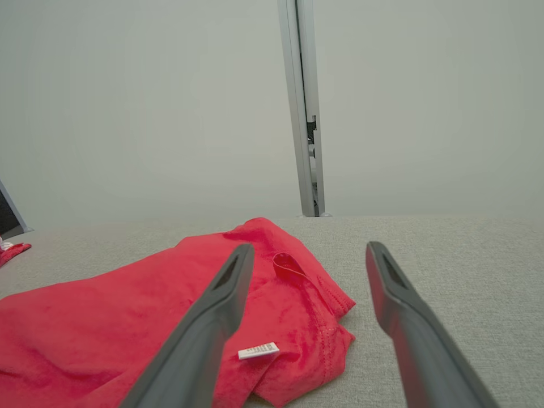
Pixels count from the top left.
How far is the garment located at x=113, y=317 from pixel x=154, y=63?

63.9 cm

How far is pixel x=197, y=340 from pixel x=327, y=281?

19.8 cm

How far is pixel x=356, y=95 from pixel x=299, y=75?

14.0 cm

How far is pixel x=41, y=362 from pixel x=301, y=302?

22.3 cm

